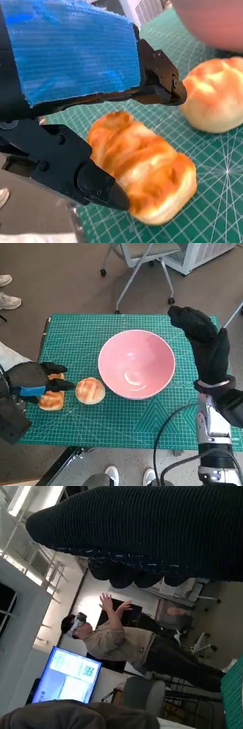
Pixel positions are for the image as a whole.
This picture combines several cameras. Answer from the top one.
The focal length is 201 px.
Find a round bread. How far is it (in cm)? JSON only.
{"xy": [223, 92], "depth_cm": 16.6}
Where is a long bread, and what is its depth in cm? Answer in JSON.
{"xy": [139, 166], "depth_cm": 13.4}
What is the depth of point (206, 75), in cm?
18.0
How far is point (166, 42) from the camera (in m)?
0.352
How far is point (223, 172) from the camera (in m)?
0.164
